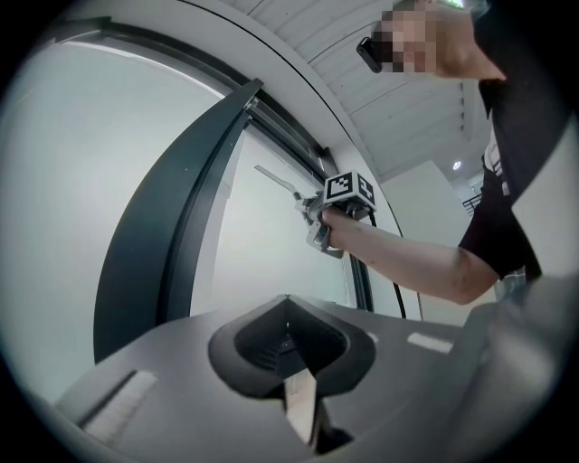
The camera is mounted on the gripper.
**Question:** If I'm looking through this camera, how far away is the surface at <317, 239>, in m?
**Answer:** About 0.27m.

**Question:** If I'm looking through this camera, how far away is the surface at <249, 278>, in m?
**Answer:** About 0.33m.

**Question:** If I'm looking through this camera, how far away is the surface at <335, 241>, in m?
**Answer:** About 0.26m.

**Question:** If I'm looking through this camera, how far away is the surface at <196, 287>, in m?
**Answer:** About 0.23m.

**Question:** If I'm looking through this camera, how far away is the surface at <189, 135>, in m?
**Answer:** About 0.20m.

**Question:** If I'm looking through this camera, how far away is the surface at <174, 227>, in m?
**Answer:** About 0.16m.

